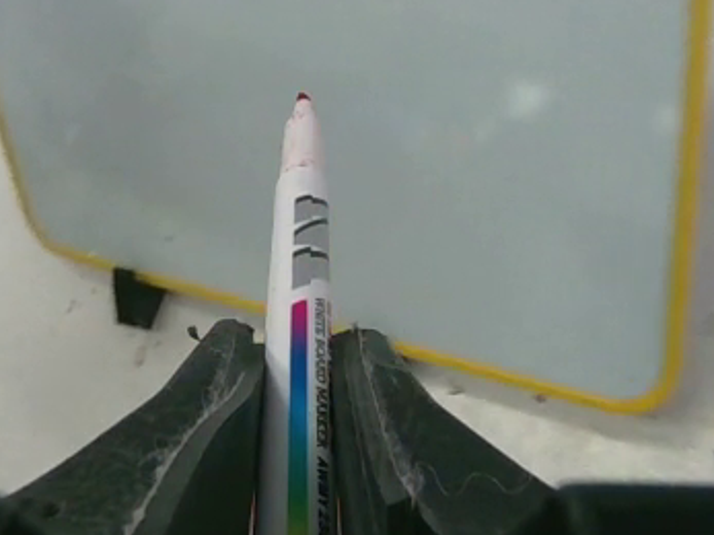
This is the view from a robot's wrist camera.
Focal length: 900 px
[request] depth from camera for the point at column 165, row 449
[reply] 8.8 centimeters
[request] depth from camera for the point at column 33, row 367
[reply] 49.5 centimeters
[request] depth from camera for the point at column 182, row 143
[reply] 39.1 centimeters
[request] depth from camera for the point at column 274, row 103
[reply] 35.4 centimeters
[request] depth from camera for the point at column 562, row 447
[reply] 37.0 centimeters
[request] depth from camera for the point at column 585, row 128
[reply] 29.2 centimeters
